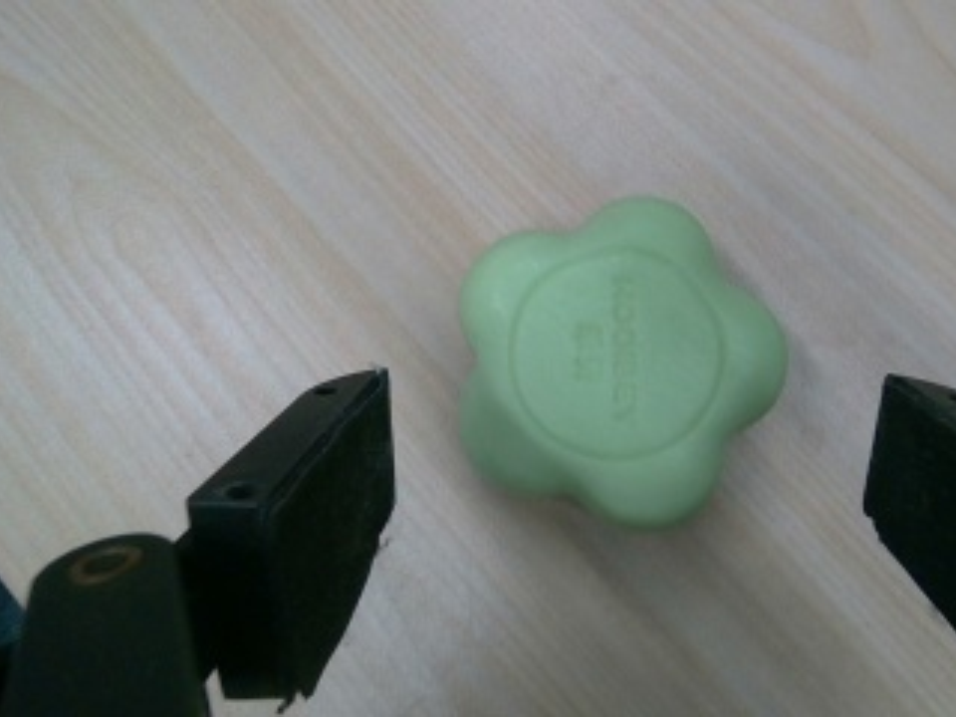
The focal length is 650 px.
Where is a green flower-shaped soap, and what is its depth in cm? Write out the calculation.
Pixel: (631, 351)
Edges: (622, 201), (622, 521)
Apparent size = 521 − 201 = 320 px
Physical size ≈ 6.1 cm
Depth = focal length × physical size / apparent size = 650 × 6.1 / 320 = 12.4 cm
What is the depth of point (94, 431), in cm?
15.3
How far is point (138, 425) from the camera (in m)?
0.153
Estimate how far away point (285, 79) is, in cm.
16.3
